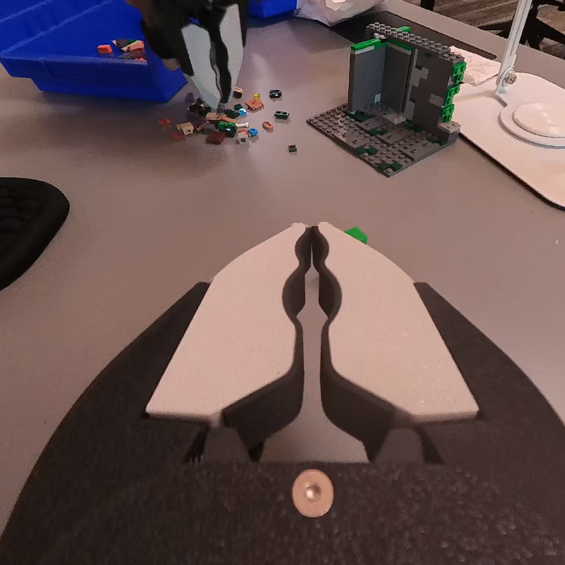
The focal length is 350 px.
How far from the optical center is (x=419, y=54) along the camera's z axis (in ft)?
0.96

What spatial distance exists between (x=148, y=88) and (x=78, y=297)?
0.28m

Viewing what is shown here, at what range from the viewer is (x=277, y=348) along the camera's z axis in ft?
0.26

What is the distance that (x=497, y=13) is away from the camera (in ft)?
7.67

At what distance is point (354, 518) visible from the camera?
0.163 ft

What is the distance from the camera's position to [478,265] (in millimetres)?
239

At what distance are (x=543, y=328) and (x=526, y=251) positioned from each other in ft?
0.21

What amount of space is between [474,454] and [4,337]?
282 mm

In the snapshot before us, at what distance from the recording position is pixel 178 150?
1.176 feet

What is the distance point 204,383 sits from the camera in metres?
0.07

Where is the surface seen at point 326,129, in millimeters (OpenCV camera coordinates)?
(48, -165, 351)

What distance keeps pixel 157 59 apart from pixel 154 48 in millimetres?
89

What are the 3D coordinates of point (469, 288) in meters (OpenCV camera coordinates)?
(0.128, 0.003, 0.229)

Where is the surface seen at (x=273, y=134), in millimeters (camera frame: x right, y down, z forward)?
(-9, -163, 362)

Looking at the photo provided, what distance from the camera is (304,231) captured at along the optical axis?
11.8 centimetres

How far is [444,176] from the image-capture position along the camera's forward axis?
297 mm

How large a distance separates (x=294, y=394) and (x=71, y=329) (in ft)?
0.72
